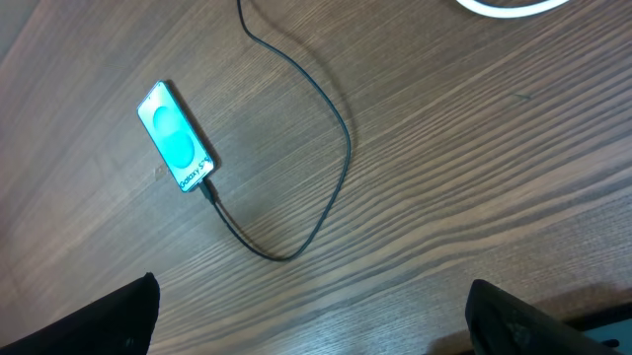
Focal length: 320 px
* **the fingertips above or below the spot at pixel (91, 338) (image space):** Above
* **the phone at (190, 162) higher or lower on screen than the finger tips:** Higher
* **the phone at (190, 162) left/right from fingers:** Left by 16.5 cm
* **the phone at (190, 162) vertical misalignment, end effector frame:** Down by 8.7 cm
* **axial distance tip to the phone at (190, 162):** 31.9 cm
